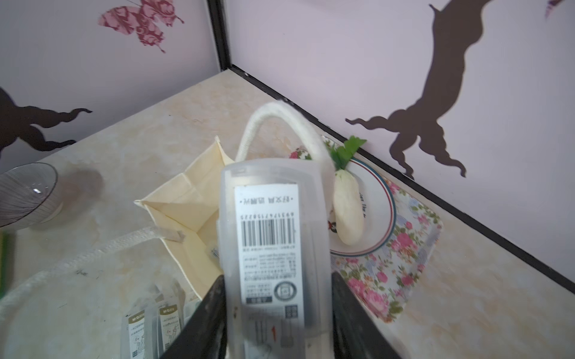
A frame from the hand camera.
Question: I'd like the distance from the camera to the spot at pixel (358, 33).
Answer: Somewhere near 38 cm.

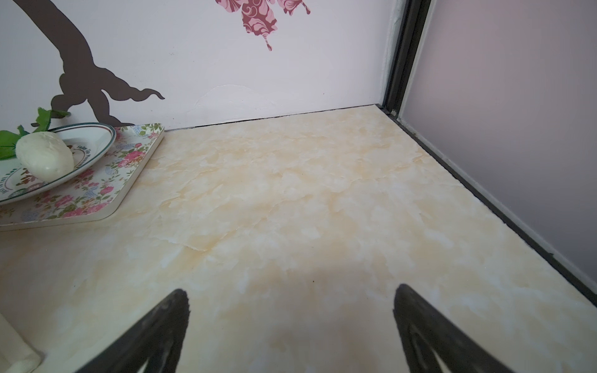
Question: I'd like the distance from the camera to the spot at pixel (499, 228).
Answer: Somewhere near 23 cm.

